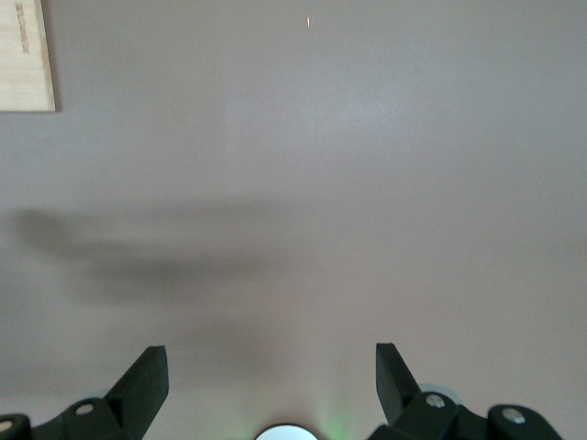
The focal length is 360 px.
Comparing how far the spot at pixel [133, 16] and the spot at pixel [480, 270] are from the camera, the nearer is the spot at pixel [133, 16].
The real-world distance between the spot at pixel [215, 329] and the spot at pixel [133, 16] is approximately 54.9 centimeters.
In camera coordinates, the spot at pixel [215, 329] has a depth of 66.3 centimeters.
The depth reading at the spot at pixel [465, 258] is 63.9 centimeters.
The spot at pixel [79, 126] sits 58.9 centimeters from the camera.
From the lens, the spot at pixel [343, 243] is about 63.2 centimeters away.
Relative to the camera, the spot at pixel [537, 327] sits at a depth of 66.6 centimeters.
